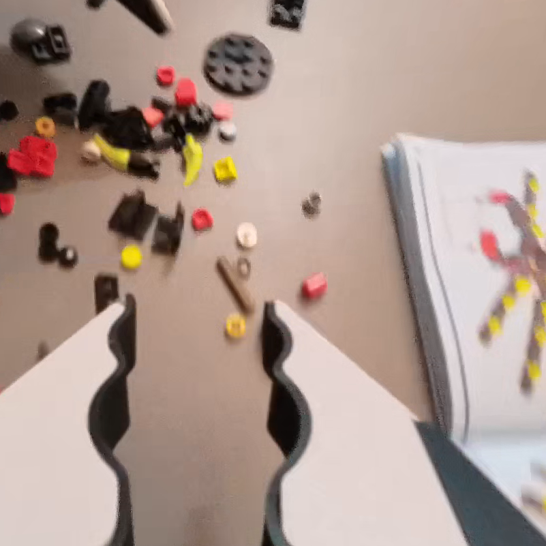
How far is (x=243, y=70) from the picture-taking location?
267 mm

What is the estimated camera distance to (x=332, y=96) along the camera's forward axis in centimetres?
27.6

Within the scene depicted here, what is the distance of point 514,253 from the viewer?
0.811 feet

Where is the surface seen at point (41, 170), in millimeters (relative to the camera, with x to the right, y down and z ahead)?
(-98, -40, 224)

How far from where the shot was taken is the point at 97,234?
223 millimetres

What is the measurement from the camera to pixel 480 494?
8.0cm

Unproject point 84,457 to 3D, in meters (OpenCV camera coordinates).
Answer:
(-0.030, 0.029, 0.078)

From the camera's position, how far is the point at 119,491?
0.073 metres

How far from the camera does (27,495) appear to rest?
7.0 cm

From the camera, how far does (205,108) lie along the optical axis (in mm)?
250

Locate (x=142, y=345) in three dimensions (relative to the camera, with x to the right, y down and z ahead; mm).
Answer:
(-53, 30, 207)

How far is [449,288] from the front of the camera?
0.231 meters
